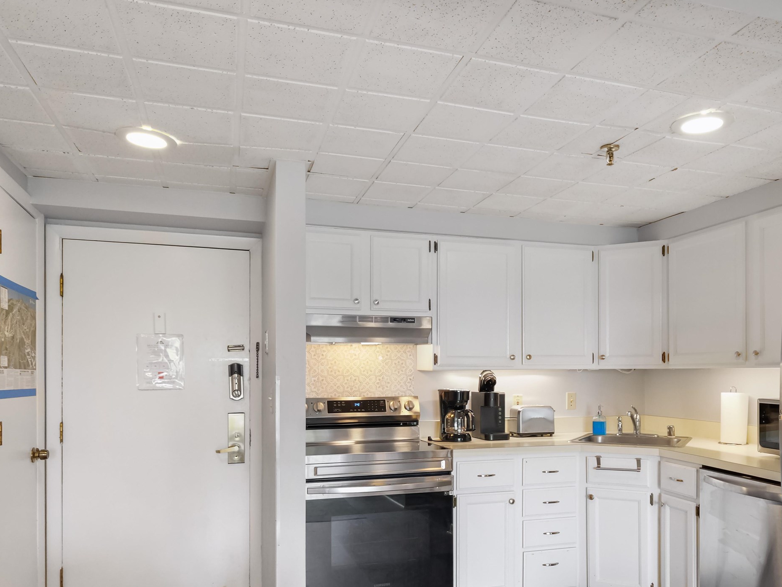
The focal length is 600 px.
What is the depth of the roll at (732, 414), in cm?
327.4
